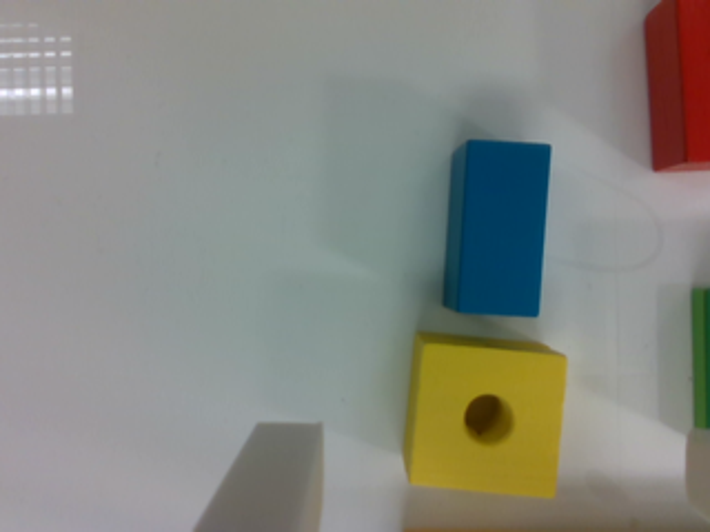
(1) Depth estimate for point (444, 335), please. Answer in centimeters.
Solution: 26.0 cm
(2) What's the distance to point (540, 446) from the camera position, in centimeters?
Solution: 23.6 cm
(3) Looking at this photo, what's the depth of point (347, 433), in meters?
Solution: 0.266 m
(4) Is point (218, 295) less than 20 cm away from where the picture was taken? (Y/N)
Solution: N
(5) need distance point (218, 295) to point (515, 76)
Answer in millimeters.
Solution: 142 mm
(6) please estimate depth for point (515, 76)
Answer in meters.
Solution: 0.260 m
